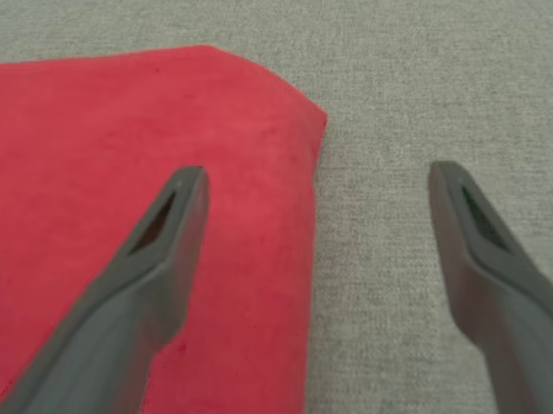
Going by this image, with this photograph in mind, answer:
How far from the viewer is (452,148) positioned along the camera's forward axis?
0.180 m

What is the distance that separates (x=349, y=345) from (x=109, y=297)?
80mm

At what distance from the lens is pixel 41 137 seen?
14.4cm

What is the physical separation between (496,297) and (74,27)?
24.0 centimetres

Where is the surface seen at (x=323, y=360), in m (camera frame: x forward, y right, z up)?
(0.142, 0.012, -0.038)

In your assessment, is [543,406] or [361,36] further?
[361,36]

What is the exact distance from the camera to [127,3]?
0.884ft

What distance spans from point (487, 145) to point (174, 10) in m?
0.161

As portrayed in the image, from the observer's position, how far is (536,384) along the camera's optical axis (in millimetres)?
68

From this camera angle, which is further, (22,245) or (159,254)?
(22,245)

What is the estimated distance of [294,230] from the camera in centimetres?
13.2

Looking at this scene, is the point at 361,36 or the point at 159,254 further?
the point at 361,36

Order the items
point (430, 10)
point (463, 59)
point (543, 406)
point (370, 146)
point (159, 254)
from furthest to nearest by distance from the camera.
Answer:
point (430, 10) > point (463, 59) > point (370, 146) > point (159, 254) > point (543, 406)

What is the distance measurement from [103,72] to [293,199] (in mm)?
70

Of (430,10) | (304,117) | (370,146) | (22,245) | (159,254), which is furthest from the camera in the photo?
(430,10)

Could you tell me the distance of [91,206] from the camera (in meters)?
0.129

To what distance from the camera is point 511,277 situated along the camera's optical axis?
0.080 m

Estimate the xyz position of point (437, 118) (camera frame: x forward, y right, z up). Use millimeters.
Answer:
(190, 57, 31)

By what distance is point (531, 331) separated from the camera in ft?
0.240

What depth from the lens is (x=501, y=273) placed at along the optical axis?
81mm

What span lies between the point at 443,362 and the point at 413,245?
33mm

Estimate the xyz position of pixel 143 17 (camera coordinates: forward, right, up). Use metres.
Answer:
(0.256, -0.063, 0.091)

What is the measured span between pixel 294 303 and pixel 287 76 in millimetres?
115
